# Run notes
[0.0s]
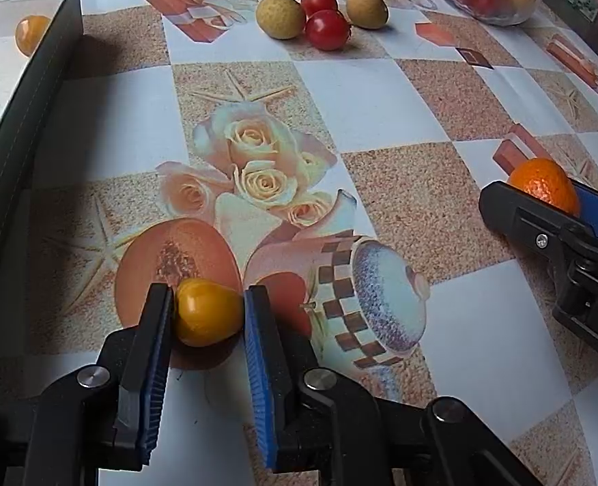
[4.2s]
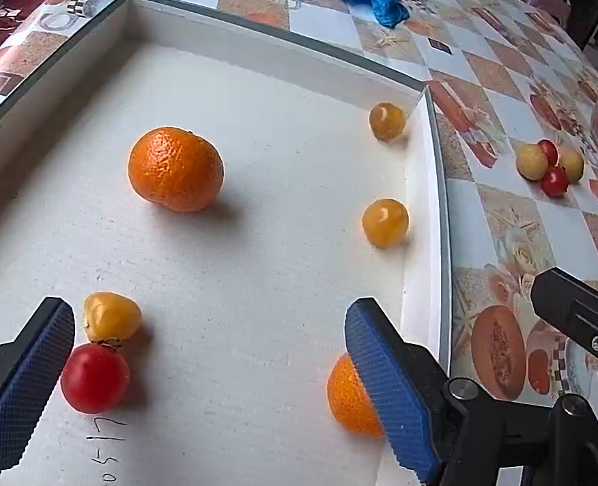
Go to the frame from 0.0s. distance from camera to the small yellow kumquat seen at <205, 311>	11.3 centimeters
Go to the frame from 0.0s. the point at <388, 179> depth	17.5 centimeters
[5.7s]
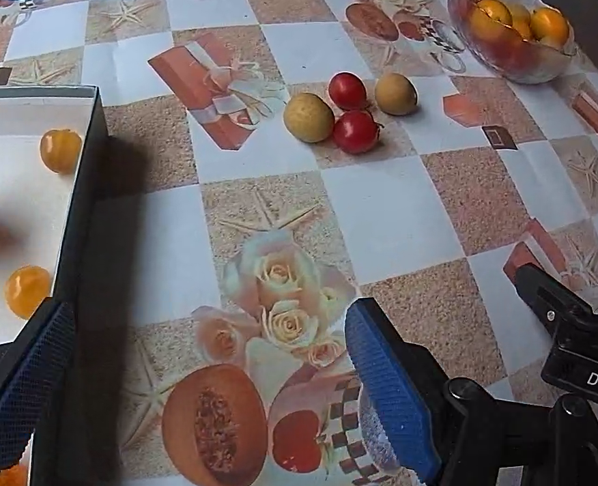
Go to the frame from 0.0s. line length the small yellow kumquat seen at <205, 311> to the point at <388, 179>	10.0 centimeters
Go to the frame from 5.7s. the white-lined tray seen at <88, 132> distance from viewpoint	16.6 centimeters
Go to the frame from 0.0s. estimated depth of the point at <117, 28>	19.5 centimeters
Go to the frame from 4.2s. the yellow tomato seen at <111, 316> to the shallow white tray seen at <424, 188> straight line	16.6 centimeters
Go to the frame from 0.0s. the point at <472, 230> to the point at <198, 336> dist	12.1 centimeters
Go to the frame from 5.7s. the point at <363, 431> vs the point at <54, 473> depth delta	3.9 centimeters
